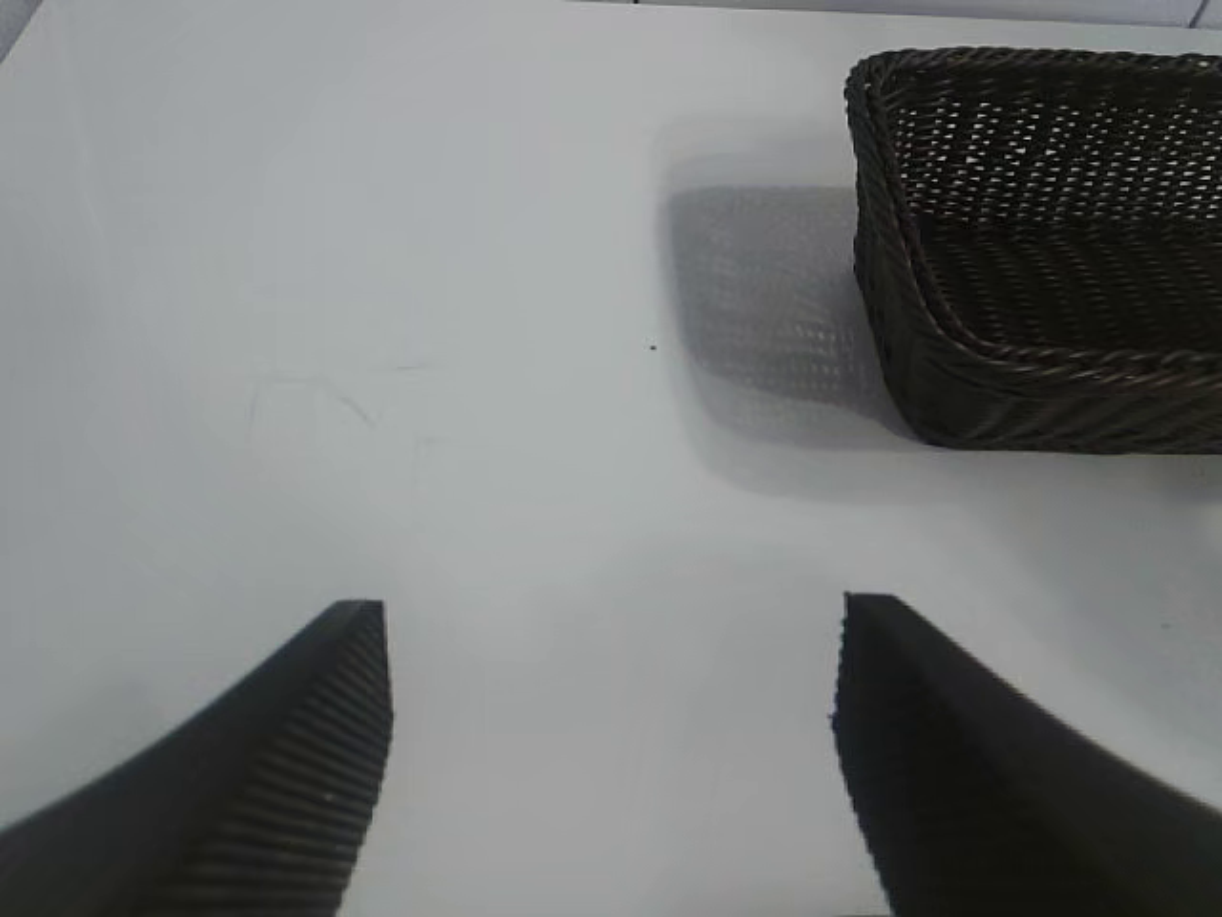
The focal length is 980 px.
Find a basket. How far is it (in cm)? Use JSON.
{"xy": [1041, 365], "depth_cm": 35.6}
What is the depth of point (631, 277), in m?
0.502
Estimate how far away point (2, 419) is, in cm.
42.0
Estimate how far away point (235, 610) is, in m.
0.375
